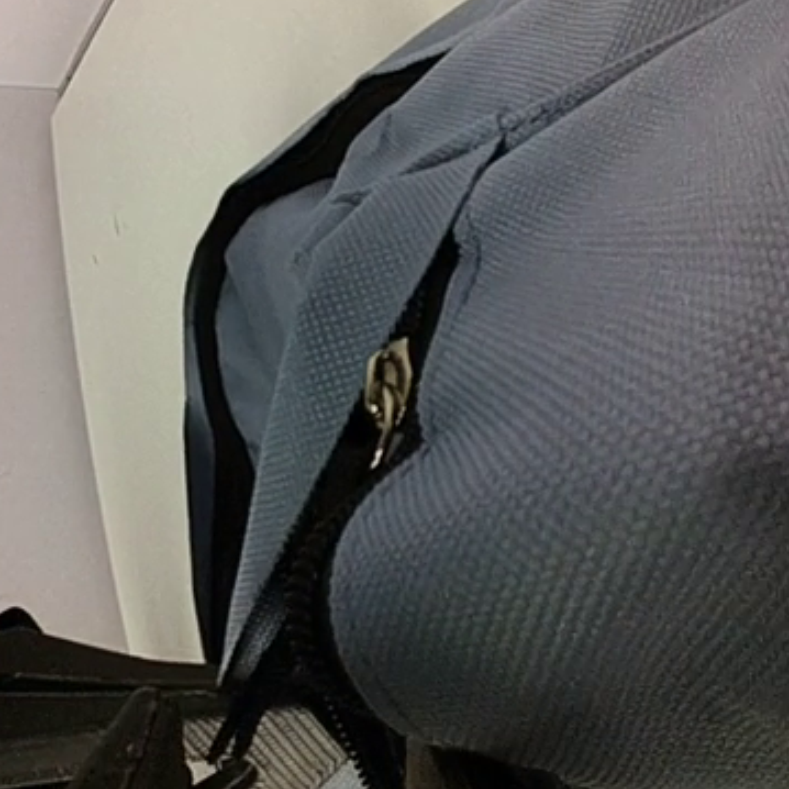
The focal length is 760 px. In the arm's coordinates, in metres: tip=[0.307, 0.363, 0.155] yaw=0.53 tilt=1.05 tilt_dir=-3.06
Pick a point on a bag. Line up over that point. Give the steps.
Bag: at (605, 339)
Going straight down, the gripper lands at: (786, 494)
Offset right in the image ~ 0.032 m, ignoring height (the point only appears left of the landing spot because of the viewpoint)
Offset up in the image ~ 0.052 m
Image right, in the arm's axes = (cos(yaw), sin(yaw)) = (cos(0.53), sin(0.53)) = (0.863, 0.506)
Image up, in the arm's axes = (-sin(yaw), cos(yaw)) = (-0.506, 0.863)
Move = offset right * image right + offset up * image up = 0.032 * (0.863, 0.506) + 0.052 * (-0.506, 0.863) = (0.001, 0.061) m
Goal = tip + move = (0.307, 0.363) + (0.001, 0.061) = (0.308, 0.424) m
Distance to move = sqrt(0.001**2 + 0.061**2) = 0.061 m
Lined up before the move (within 0.02 m)? 0.061 >= 0.02, so no
